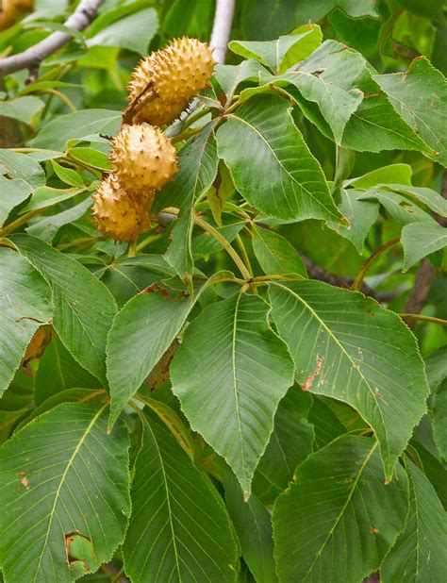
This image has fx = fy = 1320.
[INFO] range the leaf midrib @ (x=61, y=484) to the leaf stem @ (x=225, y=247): 14.9 centimeters
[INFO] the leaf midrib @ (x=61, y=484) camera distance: 59.3 centimeters
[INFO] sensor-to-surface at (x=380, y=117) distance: 61.0 centimeters
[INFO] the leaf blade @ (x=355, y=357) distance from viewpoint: 59.4 centimeters
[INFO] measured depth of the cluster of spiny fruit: 63.2 centimeters
